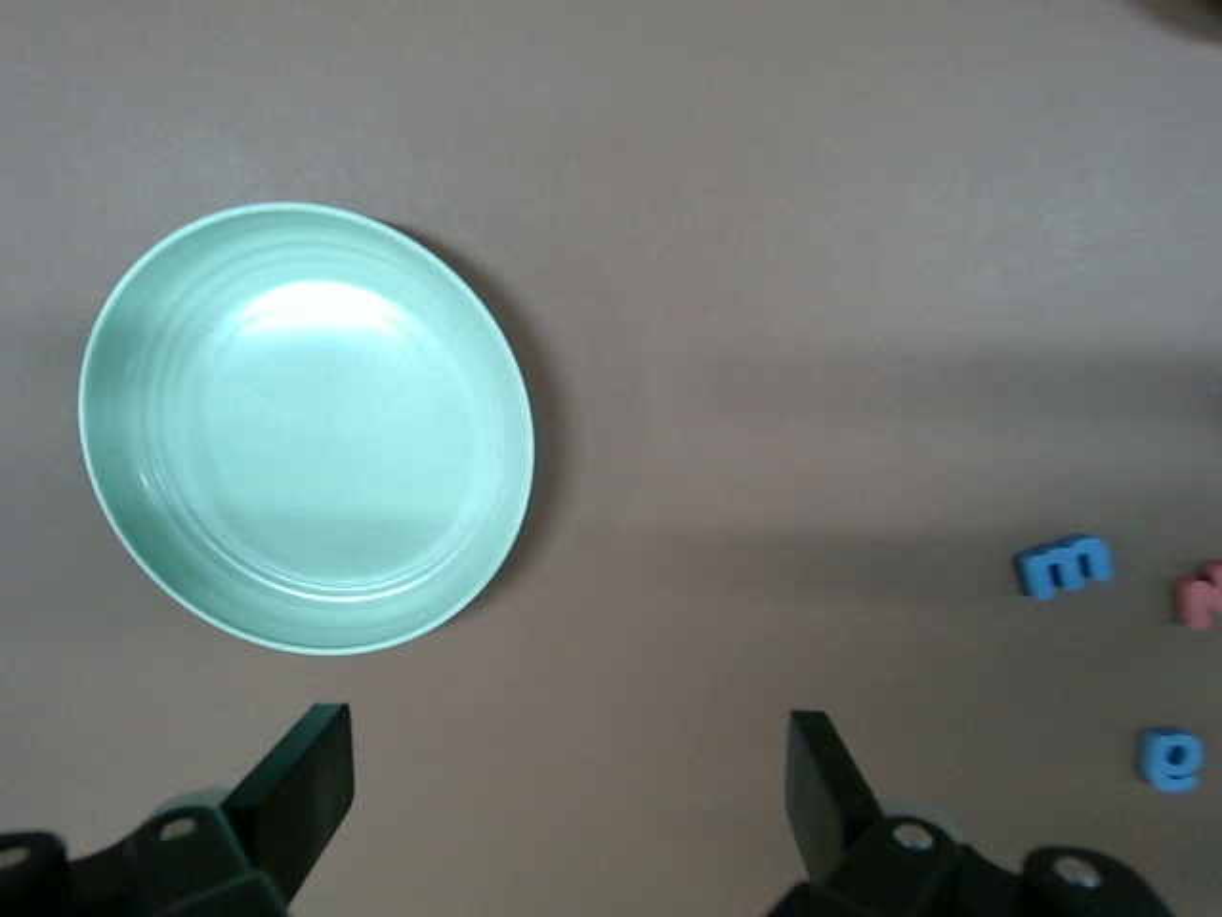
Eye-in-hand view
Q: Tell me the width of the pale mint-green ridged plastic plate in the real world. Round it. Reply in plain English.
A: The width of the pale mint-green ridged plastic plate is 20 centimetres.
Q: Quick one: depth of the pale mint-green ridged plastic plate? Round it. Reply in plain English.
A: From the viewpoint of this photo, the pale mint-green ridged plastic plate is 34 centimetres away.
